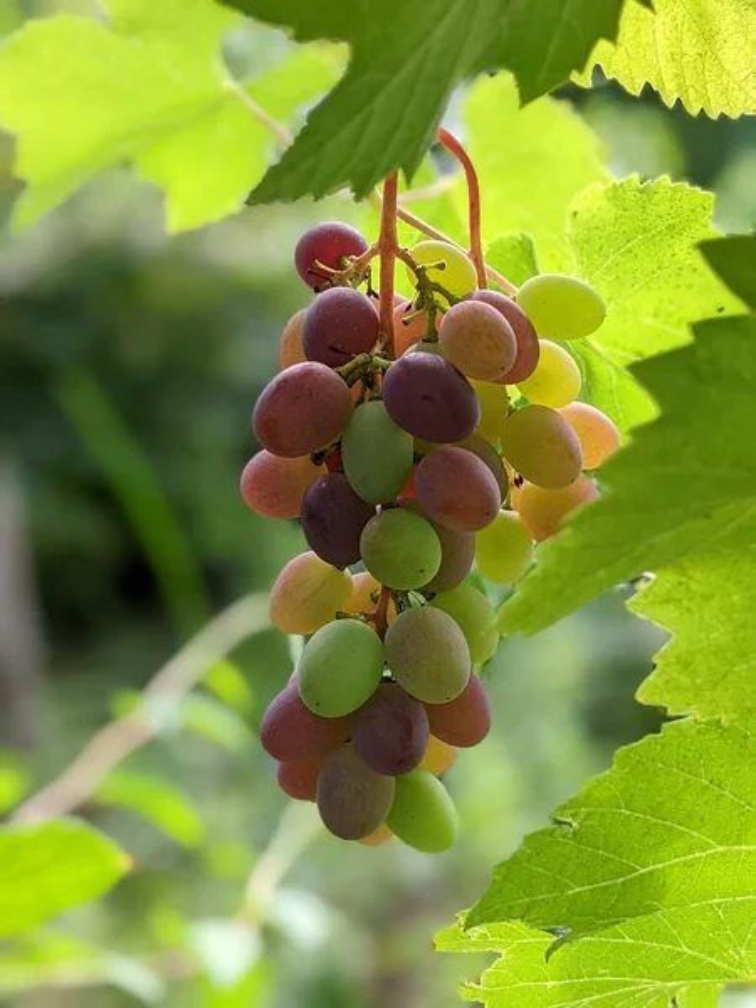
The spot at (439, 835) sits 365 mm from the camera.
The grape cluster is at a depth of 343 mm.
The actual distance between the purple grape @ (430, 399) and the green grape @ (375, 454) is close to 17 mm.
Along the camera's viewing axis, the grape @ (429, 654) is 344 mm out.
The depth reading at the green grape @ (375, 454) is 340 mm.
